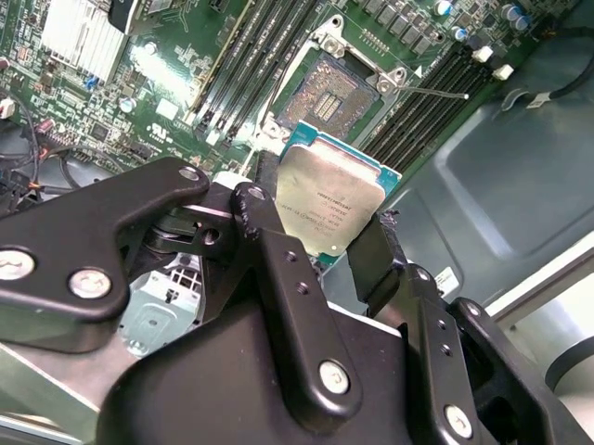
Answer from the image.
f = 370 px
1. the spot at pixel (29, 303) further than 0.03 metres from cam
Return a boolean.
true
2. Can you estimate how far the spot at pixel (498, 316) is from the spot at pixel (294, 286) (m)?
The distance is about 0.138 metres.
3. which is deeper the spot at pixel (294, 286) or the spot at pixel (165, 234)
It would be the spot at pixel (165, 234).
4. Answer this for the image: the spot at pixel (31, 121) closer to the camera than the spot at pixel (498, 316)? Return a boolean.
false
